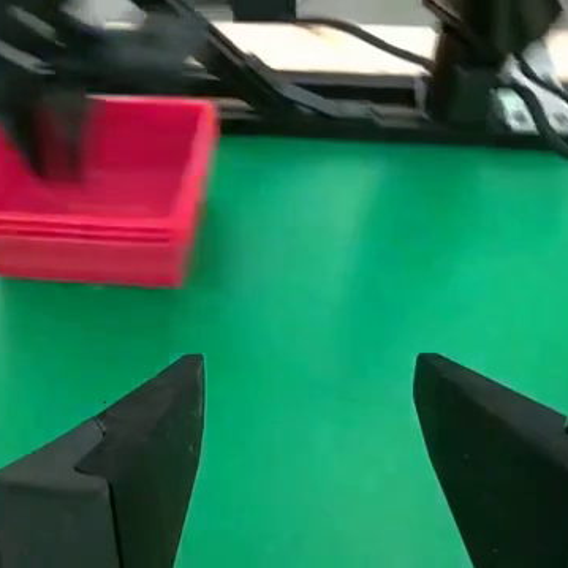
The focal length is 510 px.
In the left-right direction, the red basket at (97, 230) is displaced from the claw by 0.10m left.
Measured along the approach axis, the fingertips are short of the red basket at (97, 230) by 0.18m.
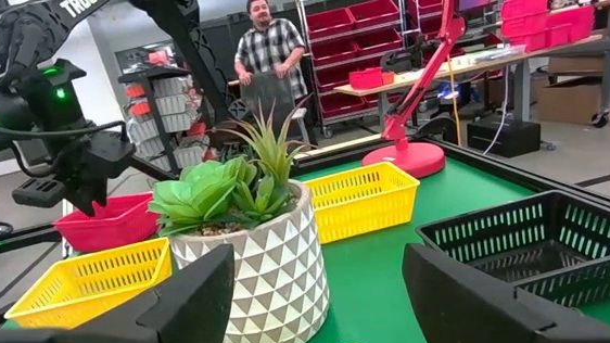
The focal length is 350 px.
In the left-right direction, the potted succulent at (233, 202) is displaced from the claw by 0.05m left.
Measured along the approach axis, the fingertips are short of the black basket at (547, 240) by 0.23m.
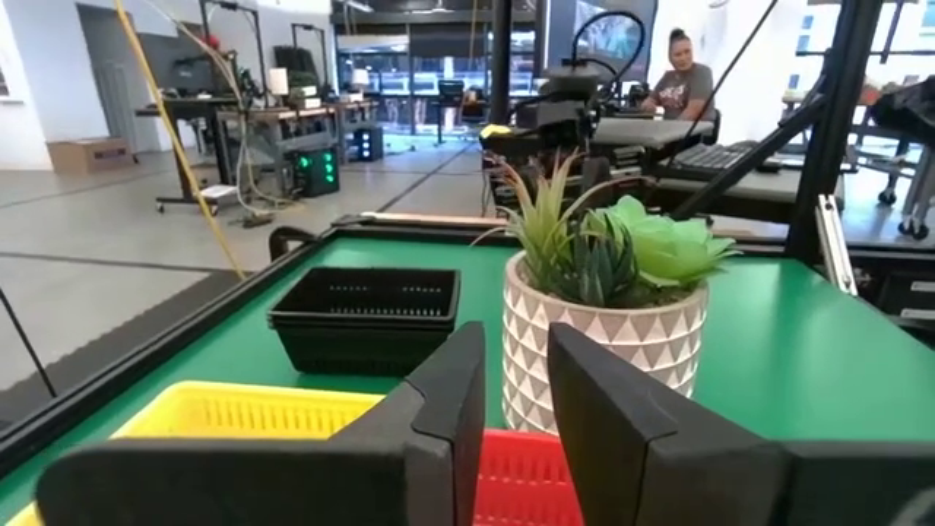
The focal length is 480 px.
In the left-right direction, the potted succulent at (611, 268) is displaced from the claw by 0.07m right.
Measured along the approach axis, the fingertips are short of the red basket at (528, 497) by 0.09m.
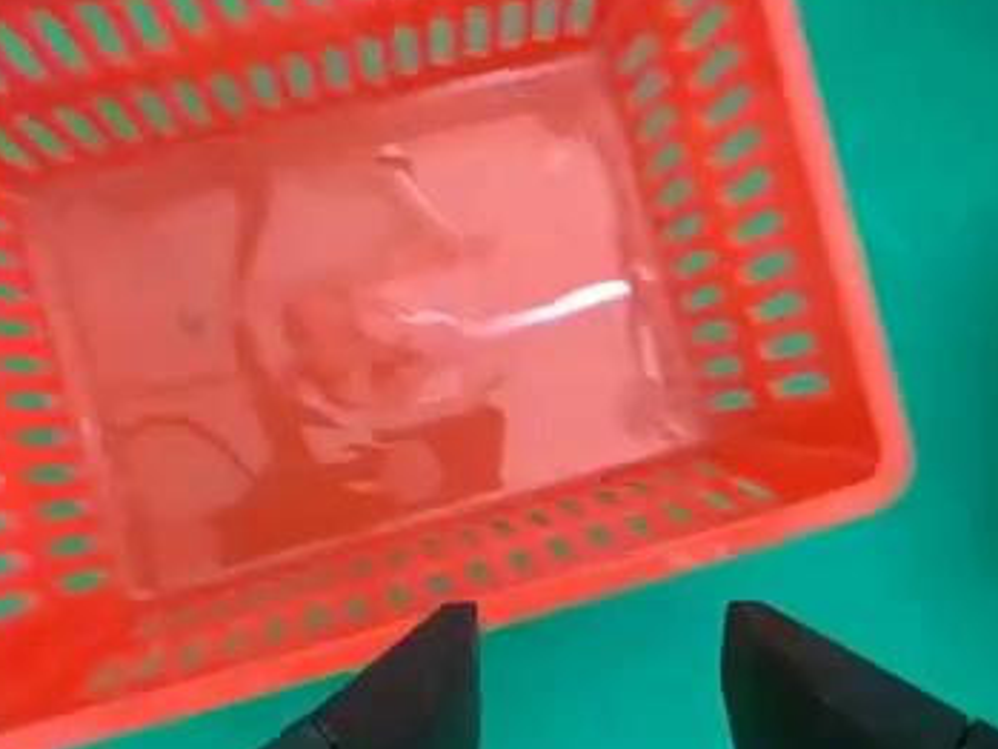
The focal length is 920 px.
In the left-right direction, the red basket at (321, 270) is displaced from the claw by 0.05m left.
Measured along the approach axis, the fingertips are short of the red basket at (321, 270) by 0.11m.
